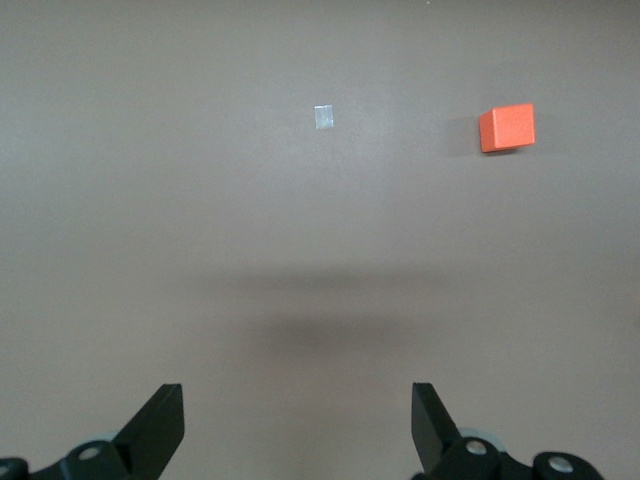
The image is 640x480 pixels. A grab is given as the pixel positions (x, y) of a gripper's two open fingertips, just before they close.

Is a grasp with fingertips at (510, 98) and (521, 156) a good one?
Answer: Yes

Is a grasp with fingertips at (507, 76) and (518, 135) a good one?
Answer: No

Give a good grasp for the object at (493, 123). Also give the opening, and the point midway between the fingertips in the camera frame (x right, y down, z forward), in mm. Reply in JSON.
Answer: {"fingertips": [[502, 165], [504, 95]], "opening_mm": 90, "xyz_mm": [237, -150, 507]}

